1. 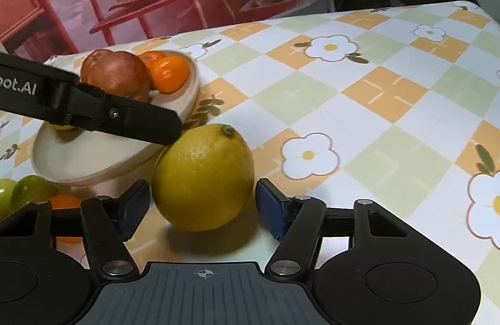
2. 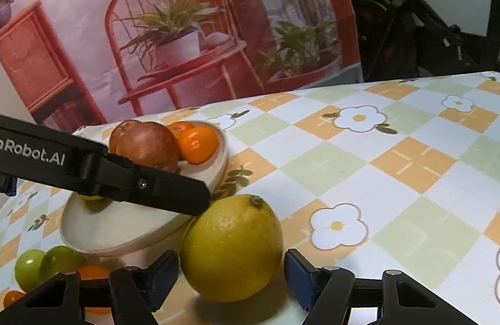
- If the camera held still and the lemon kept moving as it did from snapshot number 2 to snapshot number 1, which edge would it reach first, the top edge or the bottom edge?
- the top edge
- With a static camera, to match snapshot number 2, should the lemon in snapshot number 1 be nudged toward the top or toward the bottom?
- toward the bottom
